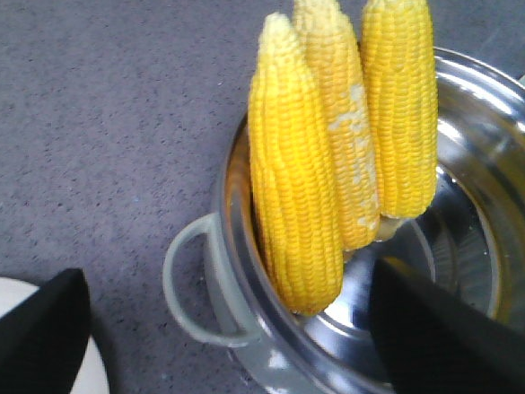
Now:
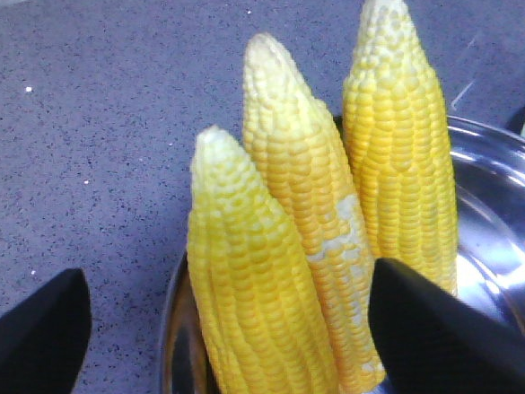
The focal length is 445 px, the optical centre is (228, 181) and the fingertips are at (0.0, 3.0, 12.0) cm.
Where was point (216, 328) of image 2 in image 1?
[263, 152]
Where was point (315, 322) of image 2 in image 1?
[327, 158]
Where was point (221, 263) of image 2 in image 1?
[272, 102]
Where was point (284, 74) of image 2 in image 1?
out of view
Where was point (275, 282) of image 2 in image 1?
[304, 117]
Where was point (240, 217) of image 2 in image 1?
[287, 70]
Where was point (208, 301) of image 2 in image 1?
[260, 132]
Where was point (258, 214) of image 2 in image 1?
[299, 72]
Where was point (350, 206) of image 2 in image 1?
[359, 95]
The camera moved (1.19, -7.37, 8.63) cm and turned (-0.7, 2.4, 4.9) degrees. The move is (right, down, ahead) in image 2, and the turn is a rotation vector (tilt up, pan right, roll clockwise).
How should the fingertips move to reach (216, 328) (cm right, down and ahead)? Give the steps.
In image 1: (263, 152)
Lens distortion: small
Corrected for the turn = (263, 152) rotated by (0.7, -2.4, -4.9) degrees = (242, 145)
Parallax in y = 145 - 328 = -183 px
Pixels from centre = 145 - 181 = -36 px
Depth = (focal length * move down - pixels from centre * move ahead) / parallax = (445 * (-7.37) - (-36) * 8.63) / (-183) = (-3279.65 - (-310.68)) / (-183) = -2968.97 / (-183) = 16.2 cm
Right of the camera = (x - centre x) * depth / focal length = (216 - 228) * 16.2 / 445 = -0.4 cm
Down from the camera = (y - centre y) * depth / focal length = (328 - 181) * 16.2 / 445 = 5.4 cm
Offset = (right, down, depth) - fingertips = (-0.4, 5.4, 16.2) - (0.0, 3.0, 12.0) = (-0.4, 2.4, 4.2) cm
Between the fingers? no
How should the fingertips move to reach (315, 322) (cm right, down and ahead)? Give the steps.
In image 1: (327, 158)
Lens distortion: small
Corrected for the turn = (327, 158) rotated by (0.7, -2.4, -4.9) degrees = (305, 145)
Parallax in y = 145 - 322 = -177 px
Pixels from centre = 145 - 181 = -36 px
Depth = (focal length * move down - pixels from centre * move ahead) / parallax = (445 * (-7.37) - (-36) * 8.63) / (-177) = (-3279.65 - (-310.68)) / (-177) = -2968.97 / (-177) = 16.8 cm
Right of the camera = (x - centre x) * depth / focal length = (315 - 228) * 16.8 / 445 = 3.3 cm
Down from the camera = (y - centre y) * depth / focal length = (322 - 181) * 16.8 / 445 = 5.3 cm
Offset = (right, down, depth) - fingertips = (3.3, 5.3, 16.8) - (0.0, 3.0, 12.0) = (3.3, 2.3, 4.8) cm
Between the fingers? no
